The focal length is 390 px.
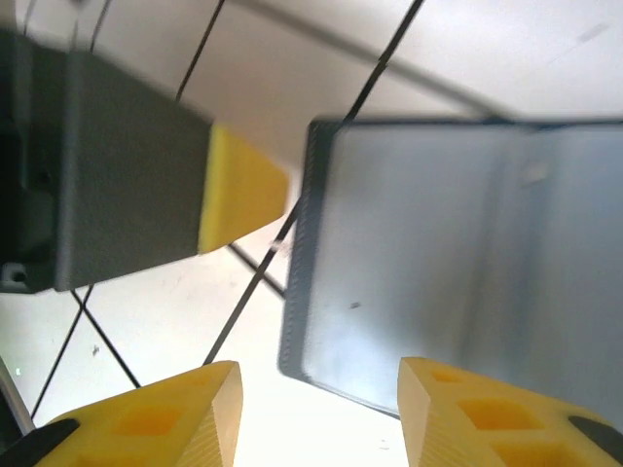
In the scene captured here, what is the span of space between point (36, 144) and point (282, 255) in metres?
0.097

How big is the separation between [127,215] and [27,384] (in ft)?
0.854

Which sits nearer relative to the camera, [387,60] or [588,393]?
[588,393]

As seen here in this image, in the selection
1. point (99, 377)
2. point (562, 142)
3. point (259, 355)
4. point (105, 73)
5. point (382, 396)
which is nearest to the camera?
point (105, 73)

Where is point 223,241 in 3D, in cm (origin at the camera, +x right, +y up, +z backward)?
(-2.4, -0.1, -10.6)

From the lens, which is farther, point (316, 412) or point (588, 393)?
point (316, 412)

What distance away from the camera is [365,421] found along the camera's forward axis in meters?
0.142

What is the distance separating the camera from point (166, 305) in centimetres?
20.1

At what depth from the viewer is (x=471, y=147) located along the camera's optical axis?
0.121m

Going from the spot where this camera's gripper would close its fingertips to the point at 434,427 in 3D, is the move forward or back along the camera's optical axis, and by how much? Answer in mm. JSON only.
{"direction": "back", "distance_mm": 25}

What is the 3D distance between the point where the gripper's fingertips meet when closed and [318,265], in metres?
0.059

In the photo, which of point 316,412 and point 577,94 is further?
point 316,412

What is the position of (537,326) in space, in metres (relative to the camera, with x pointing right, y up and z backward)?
(0.066, -0.026, -0.110)

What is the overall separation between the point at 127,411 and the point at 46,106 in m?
0.072

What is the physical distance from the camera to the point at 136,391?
7.3 cm

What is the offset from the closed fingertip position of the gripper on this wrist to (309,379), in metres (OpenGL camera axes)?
(-0.003, -0.021, -0.057)

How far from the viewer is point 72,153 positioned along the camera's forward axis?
8.4cm

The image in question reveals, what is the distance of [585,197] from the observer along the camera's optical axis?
10.6 centimetres

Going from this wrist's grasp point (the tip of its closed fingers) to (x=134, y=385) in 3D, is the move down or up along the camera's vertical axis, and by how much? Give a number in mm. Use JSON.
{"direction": "down", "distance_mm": 48}

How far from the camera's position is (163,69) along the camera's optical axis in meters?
0.213

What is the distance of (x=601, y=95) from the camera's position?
0.112m

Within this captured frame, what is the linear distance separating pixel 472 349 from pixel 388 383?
3.1 centimetres

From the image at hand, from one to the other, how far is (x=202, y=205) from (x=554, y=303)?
10.1 centimetres

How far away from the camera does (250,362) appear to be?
171mm

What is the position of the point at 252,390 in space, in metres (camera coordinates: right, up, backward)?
(-0.026, -0.068, -0.170)

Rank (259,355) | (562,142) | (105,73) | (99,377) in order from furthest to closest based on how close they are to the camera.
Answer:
1. (99,377)
2. (259,355)
3. (562,142)
4. (105,73)
